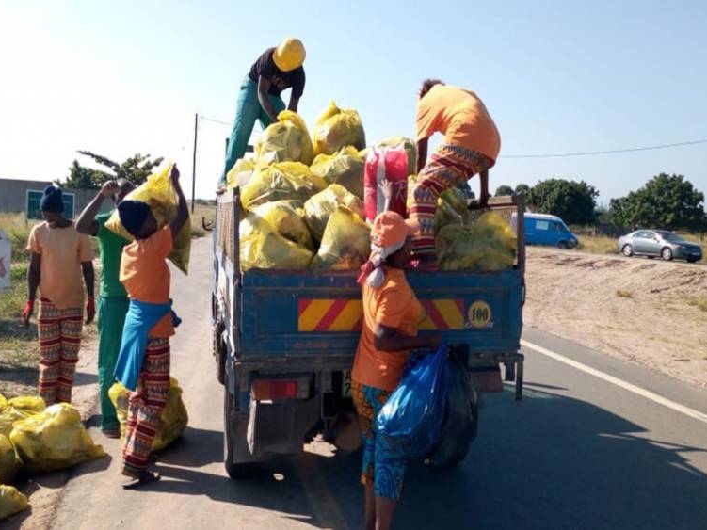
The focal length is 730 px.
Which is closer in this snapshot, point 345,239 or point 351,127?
point 345,239

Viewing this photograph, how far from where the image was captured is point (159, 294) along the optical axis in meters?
4.97

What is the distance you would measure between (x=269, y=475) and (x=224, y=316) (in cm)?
116

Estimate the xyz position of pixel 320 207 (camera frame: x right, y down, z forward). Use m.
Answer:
(-0.22, -0.39, 4.94)

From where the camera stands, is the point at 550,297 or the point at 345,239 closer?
the point at 345,239

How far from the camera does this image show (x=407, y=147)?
593cm

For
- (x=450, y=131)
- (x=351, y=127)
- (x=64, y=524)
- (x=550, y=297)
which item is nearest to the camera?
(x=64, y=524)

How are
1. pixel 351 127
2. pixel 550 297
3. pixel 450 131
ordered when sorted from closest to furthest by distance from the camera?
pixel 450 131, pixel 351 127, pixel 550 297

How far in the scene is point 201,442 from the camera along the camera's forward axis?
584 centimetres

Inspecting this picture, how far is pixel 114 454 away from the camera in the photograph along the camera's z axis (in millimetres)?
5507

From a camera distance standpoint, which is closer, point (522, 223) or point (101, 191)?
point (522, 223)

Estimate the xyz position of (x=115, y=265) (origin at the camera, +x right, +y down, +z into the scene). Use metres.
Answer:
(-1.88, 0.00, 5.77)

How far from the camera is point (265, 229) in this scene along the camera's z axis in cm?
454

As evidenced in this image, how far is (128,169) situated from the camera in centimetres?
4228

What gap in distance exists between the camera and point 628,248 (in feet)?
117

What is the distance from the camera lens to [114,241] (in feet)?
19.2

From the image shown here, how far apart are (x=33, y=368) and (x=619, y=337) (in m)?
9.28

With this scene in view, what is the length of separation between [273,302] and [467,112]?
2.08 metres

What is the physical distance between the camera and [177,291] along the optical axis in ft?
51.6

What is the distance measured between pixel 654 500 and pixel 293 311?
273cm

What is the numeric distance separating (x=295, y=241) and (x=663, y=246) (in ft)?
104

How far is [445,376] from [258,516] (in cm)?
156

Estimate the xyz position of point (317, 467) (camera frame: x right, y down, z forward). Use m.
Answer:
(-0.26, 1.47, 5.28)
